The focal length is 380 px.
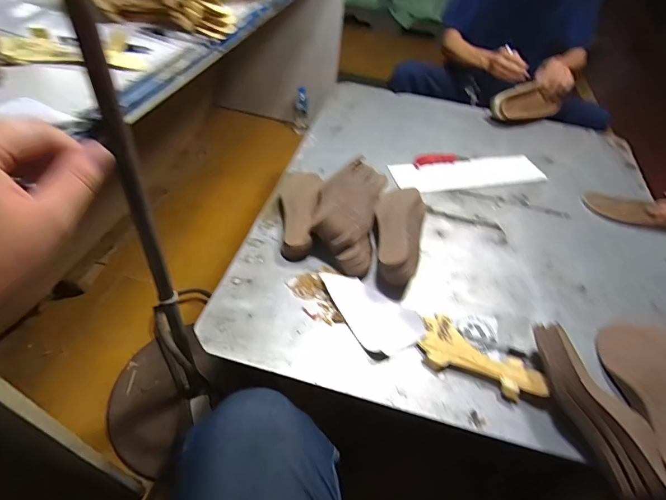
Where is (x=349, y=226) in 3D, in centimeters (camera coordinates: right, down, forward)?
(3.1, -4.3, 70.8)

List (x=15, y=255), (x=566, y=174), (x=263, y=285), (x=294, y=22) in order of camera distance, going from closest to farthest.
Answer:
(x=15, y=255)
(x=263, y=285)
(x=566, y=174)
(x=294, y=22)

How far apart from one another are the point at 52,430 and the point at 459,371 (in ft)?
1.88

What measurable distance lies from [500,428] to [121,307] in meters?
1.07

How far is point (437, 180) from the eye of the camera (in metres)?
0.98

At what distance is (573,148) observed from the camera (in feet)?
3.58

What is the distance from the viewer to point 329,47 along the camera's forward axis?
161.0 cm

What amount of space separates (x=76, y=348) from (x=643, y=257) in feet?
4.60

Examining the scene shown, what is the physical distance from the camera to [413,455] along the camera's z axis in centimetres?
86.6

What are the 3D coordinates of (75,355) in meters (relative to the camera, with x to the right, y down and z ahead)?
(-0.678, 0.278, 1.009)

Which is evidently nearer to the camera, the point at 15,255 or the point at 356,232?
the point at 15,255

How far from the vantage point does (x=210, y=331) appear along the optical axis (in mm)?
605

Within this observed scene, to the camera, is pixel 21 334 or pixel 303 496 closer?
pixel 303 496

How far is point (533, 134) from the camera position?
44.13 inches

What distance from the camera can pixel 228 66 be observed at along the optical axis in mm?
1741

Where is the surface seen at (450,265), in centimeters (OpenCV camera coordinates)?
(22.9, 3.0, 74.7)

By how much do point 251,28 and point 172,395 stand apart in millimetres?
866

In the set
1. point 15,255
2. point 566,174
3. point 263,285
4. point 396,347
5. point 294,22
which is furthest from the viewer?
point 294,22

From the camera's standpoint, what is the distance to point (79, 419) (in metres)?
0.91

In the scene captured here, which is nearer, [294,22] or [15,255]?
[15,255]

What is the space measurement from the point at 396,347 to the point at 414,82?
100.6 centimetres

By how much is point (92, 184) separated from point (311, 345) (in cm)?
41.1

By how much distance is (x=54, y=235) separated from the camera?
10.18 inches
